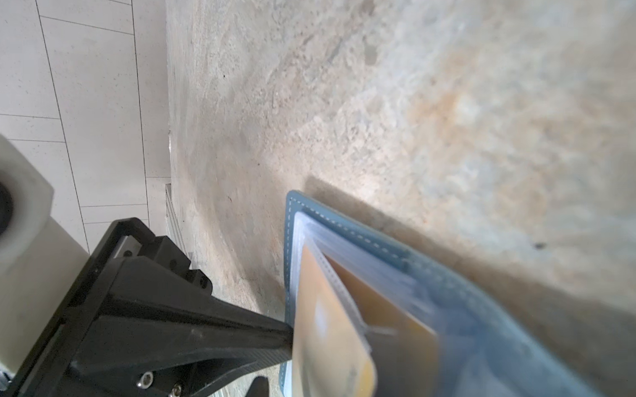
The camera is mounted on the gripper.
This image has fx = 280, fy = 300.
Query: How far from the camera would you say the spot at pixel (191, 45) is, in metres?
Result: 0.290 m
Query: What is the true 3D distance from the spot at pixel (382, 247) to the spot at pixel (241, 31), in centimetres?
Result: 15.4 cm
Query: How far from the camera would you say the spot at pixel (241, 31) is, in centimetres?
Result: 17.3 cm
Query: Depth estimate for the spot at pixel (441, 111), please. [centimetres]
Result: 7.0 cm
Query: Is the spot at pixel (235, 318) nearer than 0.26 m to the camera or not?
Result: yes
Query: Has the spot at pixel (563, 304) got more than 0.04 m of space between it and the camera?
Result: yes
